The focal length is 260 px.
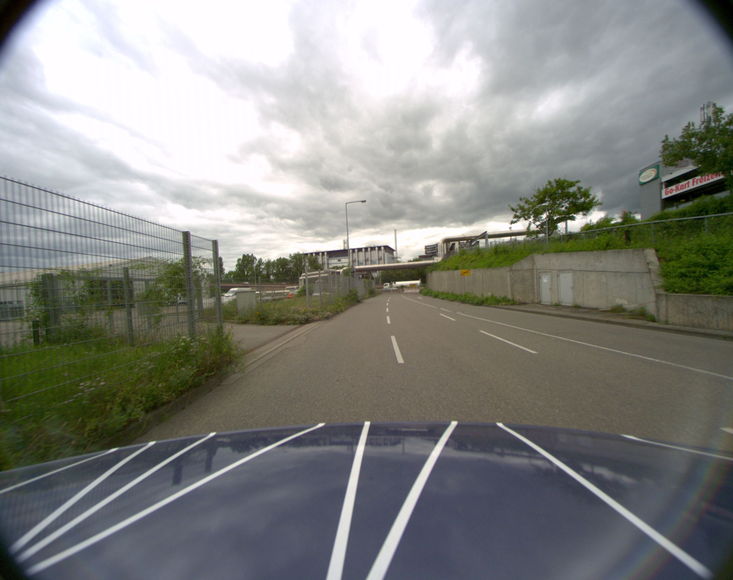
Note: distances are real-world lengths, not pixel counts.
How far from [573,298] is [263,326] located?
633 inches

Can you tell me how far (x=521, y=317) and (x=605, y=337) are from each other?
4.66 metres

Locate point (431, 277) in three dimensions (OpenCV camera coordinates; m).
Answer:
(10.61, -2.45, 42.74)

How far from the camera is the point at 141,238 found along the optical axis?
147 inches

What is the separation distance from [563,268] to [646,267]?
460 cm

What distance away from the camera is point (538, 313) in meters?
13.2

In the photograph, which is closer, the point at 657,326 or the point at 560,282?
the point at 657,326

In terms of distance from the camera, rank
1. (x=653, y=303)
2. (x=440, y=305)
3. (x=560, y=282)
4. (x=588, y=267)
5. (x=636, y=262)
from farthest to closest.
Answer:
1. (x=440, y=305)
2. (x=560, y=282)
3. (x=588, y=267)
4. (x=636, y=262)
5. (x=653, y=303)

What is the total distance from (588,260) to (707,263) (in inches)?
211

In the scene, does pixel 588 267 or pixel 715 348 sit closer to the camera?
pixel 715 348

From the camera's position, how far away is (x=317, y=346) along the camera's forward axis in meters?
7.67

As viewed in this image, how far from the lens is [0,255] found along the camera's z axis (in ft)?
7.50

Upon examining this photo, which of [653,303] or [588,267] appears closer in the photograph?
[653,303]

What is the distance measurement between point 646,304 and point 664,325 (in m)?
0.91

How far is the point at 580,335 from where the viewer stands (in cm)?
763

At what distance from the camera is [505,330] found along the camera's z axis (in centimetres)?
874

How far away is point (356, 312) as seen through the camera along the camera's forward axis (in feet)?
58.0

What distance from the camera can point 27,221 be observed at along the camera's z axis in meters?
2.48

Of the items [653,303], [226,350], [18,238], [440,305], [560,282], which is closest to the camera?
[18,238]

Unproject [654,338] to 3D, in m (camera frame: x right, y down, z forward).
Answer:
(7.86, 1.26, 7.07)

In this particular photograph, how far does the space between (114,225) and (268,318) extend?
28.5 feet

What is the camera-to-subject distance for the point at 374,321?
12.9m

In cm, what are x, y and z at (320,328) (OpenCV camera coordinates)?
(-206, 152, 1115)
